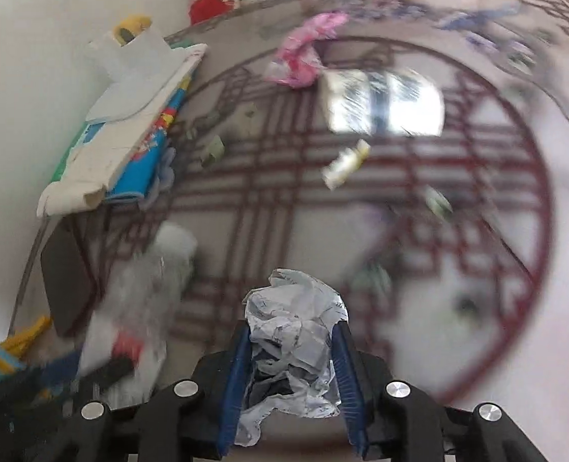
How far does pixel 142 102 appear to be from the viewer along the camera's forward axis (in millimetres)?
359

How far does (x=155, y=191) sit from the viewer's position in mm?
308

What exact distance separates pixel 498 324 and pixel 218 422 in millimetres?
162

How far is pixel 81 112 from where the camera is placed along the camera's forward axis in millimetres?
493

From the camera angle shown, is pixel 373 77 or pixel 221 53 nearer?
pixel 373 77

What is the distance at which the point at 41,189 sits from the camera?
0.429 metres

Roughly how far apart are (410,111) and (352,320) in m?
0.151

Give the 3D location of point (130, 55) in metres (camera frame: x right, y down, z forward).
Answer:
(-0.218, -0.253, 0.356)

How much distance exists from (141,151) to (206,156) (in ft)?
0.295

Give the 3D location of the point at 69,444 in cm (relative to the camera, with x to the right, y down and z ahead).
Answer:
(-5.1, 4.9, 4.7)

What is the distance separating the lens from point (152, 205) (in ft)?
0.980

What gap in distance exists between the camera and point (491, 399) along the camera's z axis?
0.417ft

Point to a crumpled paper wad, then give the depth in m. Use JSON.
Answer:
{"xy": [291, 343], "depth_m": 0.113}

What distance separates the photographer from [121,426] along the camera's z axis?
0.062 m

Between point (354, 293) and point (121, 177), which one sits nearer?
point (354, 293)

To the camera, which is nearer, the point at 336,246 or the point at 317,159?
the point at 336,246

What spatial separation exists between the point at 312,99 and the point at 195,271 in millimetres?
193

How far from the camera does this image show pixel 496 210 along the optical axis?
176 mm
